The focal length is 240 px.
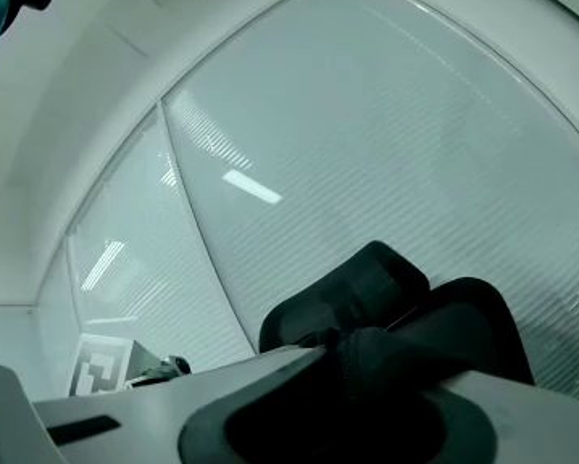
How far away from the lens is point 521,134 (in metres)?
0.463

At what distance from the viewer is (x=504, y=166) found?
48.3 cm

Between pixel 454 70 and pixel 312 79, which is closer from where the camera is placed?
pixel 454 70

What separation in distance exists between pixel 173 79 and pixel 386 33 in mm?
1129

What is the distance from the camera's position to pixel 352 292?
458 millimetres

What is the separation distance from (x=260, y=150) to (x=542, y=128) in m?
0.914

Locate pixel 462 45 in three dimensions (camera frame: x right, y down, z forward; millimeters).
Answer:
(559, -647, 568)

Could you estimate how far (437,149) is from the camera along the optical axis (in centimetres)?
57.5

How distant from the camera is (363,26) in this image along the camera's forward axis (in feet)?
2.462

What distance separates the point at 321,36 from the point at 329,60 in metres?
0.166

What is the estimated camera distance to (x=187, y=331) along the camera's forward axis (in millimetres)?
858

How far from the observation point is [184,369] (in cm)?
21.5

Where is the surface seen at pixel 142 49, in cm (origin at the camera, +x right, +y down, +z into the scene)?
(-124.5, -143.4, 159.2)

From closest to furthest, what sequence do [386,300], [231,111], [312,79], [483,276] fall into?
[386,300] → [483,276] → [312,79] → [231,111]

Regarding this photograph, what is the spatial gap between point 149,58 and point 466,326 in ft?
7.414

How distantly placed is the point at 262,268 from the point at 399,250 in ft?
1.353

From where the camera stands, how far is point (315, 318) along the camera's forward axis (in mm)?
486

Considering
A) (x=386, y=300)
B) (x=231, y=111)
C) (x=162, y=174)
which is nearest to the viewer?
(x=386, y=300)

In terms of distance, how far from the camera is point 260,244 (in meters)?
0.777

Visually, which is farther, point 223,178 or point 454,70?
point 223,178

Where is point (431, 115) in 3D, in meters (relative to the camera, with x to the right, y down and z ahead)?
(0.409, -0.351, 0.595)

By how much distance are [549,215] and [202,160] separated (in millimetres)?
1187

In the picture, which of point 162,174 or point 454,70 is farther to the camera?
point 162,174
